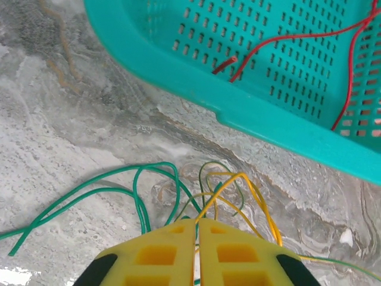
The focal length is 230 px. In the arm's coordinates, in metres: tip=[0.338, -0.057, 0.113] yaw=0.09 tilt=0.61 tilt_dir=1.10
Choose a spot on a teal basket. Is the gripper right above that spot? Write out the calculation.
Teal basket: at (237, 107)
Going straight down, the gripper lands at: (152, 195)
Gap right in the image ≈ 0.013 m
Gap up in the image ≈ 0.049 m
Image right, in the arm's axes = (cos(yaw), sin(yaw)) = (cos(0.09), sin(0.09)) = (0.996, 0.090)
Image up, in the arm's axes = (-sin(yaw), cos(yaw)) = (-0.090, 0.996)
Move = gap right × image right + gap up × image up = 0.013 × (0.996, 0.090) + 0.049 × (-0.090, 0.996) = (0.009, 0.050) m
Goal = tip + move = (0.338, -0.057) + (0.009, 0.050) = (0.347, -0.007) m
Distance to move = √(0.009² + 0.050²) = 0.051 m
Lined up (within 0.02 m)? 0.051 ≥ 0.02, so no
